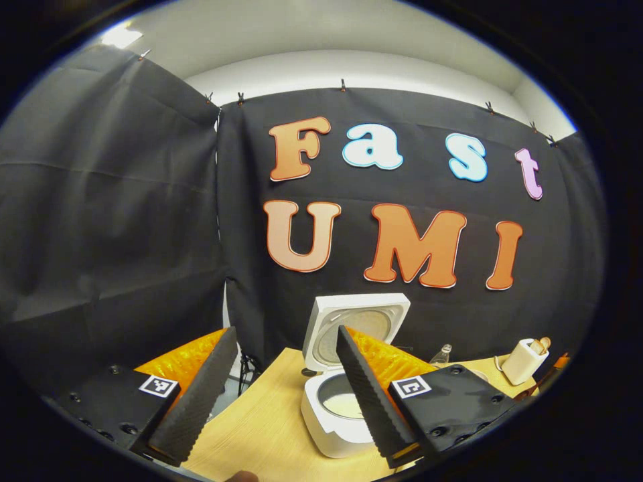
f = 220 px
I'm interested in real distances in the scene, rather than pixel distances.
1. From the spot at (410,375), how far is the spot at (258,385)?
about 65.6 centimeters
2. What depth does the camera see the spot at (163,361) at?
about 7.6 centimeters
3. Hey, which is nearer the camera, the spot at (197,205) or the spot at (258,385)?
the spot at (258,385)
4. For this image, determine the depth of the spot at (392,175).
about 72.8 centimeters
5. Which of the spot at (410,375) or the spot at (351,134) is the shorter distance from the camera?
the spot at (410,375)
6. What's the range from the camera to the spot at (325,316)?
about 38.4 centimeters
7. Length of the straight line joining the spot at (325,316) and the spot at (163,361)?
about 33.3 centimeters
